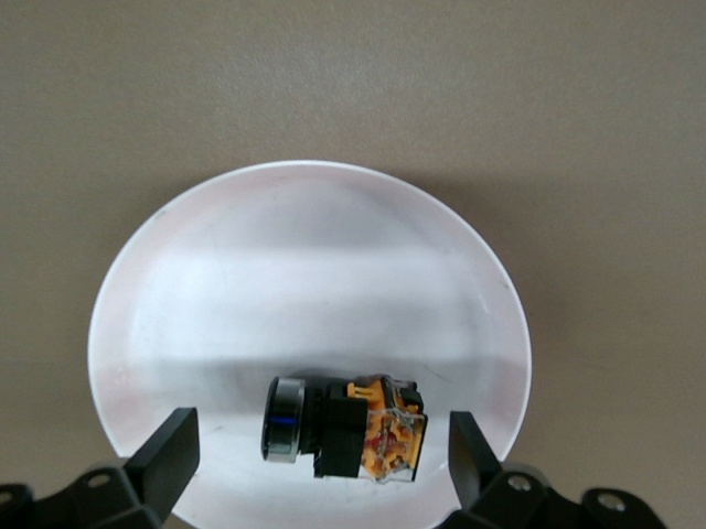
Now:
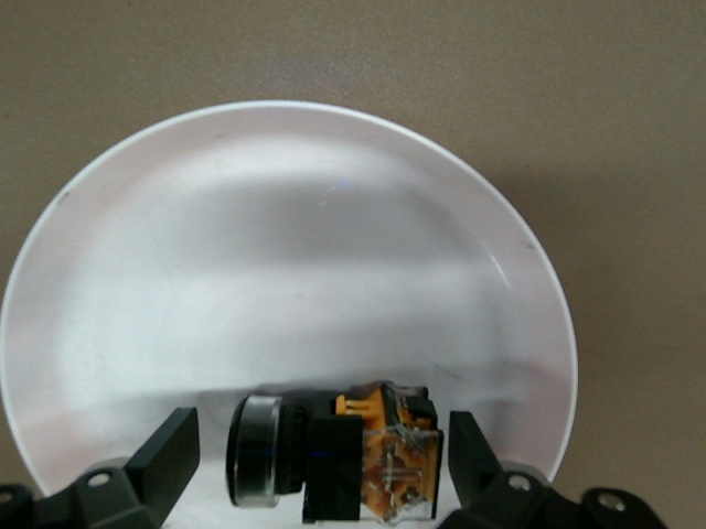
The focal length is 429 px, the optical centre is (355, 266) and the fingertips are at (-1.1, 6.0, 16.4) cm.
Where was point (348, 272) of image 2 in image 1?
[365, 287]
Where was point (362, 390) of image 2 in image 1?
[366, 380]
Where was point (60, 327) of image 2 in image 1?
[132, 310]
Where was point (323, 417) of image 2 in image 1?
[337, 398]
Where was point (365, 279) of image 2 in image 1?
[378, 293]
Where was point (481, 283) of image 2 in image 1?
[466, 306]
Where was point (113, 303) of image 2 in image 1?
[176, 295]
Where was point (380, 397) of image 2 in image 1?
[380, 386]
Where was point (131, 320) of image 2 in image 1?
[189, 308]
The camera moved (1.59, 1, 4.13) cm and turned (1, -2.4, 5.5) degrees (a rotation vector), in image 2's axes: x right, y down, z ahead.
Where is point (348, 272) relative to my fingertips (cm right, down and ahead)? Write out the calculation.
Match in image 1: (365, 287)
Lens distortion: small
With the camera's turn undone = (365, 287) rotated by (-1, 2.4, -5.5) degrees = (385, 293)
Parallax in x = 385 - 348 = 37 px
Pixels from centre = 385 - 355 = 30 px
Depth = (focal length × move right - pixels from centre × move ahead) / parallax = (429 × 1.59 - 30 × 4.13) / 37 = (682.11 - 123.9) / 37 = 558.21 / 37 = 15.1 cm
Right of the camera = (x - centre x) × depth / focal length = (348 - 355) × 15.1 / 429 = -0.2 cm
Down from the camera = (y - centre y) × depth / focal length = (272 - 266) × 15.1 / 429 = 0.2 cm
Offset = (right, down, depth) - fingertips = (-0.2, 0.2, 15.1) - (-1.1, 6.0, 16.4) = (0.9, -5.8, -1.3) cm
Between the fingers? no
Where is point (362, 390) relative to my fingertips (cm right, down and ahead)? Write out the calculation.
Match in image 1: (366, 380)
Lens distortion: small
With the camera's turn undone = (366, 380) rotated by (-1, 2.4, -5.5) degrees = (395, 386)
Parallax in x = 395 - 362 = 33 px
Pixels from centre = 395 - 355 = 40 px
Depth = (focal length × move right - pixels from centre × move ahead) / parallax = (429 × 1.59 - 40 × 4.13) / 33 = (682.11 - 165.2) / 33 = 516.91 / 33 = 15.7 cm
Right of the camera = (x - centre x) × depth / focal length = (362 - 355) × 15.7 / 429 = 0.3 cm
Down from the camera = (y - centre y) × depth / focal length = (390 - 266) × 15.7 / 429 = 4.5 cm
Offset = (right, down, depth) - fingertips = (0.3, 4.5, 15.7) - (-1.1, 6.0, 16.4) = (1.4, -1.5, -0.7) cm
Between the fingers? maybe
